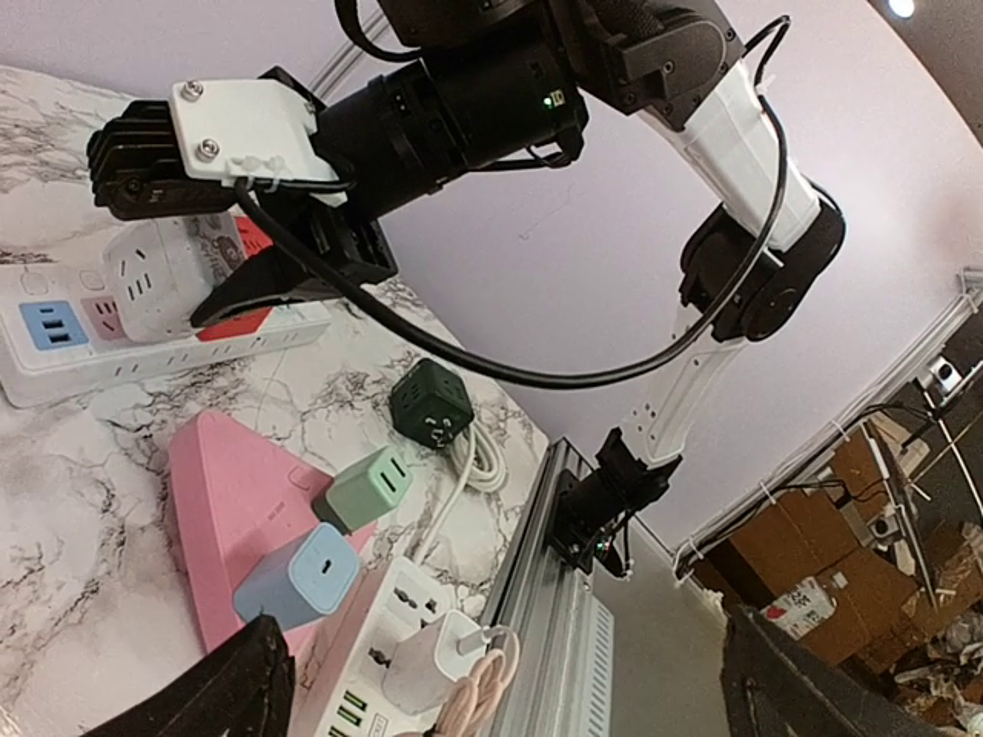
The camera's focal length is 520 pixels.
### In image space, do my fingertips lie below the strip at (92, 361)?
Yes.

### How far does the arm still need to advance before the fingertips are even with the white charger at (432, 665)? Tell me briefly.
Something like 7.2 cm.

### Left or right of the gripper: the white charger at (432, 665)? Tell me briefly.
Easy: left.

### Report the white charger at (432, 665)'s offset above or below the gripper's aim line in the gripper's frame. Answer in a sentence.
The up/down offset of the white charger at (432, 665) from the tool axis, in the end effector's frame, is 11.6 cm down.

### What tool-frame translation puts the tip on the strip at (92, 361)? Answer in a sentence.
21.3 cm left, 0.7 cm up and 13.3 cm forward to get there.

